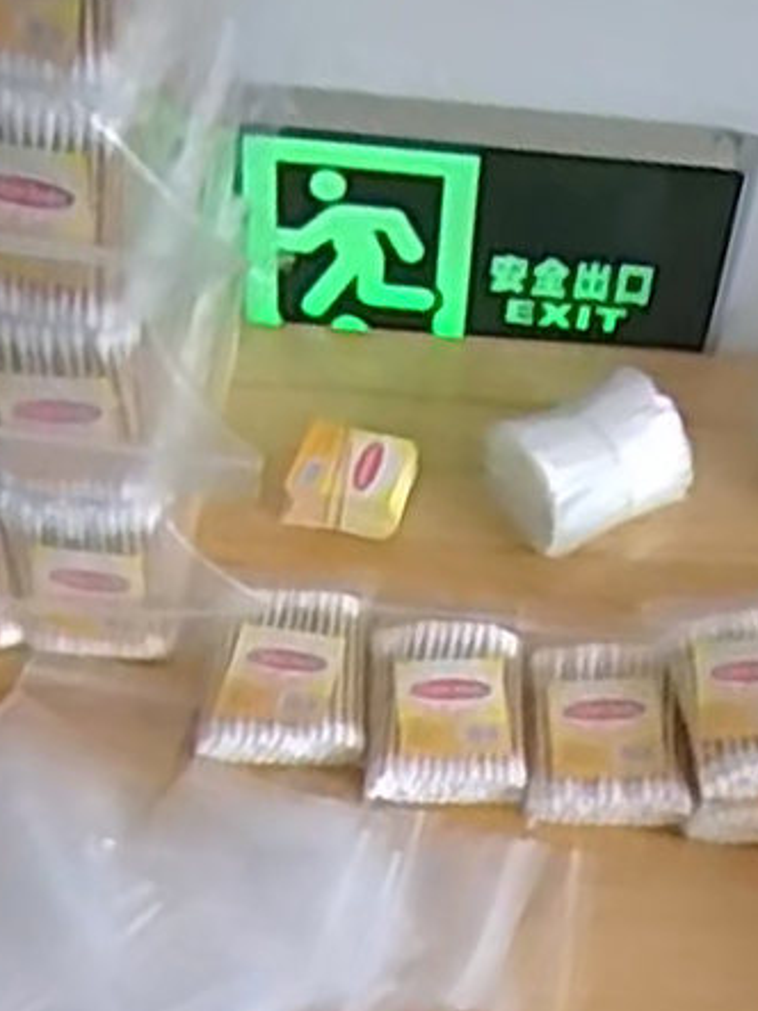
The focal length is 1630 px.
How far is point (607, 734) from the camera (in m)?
0.58
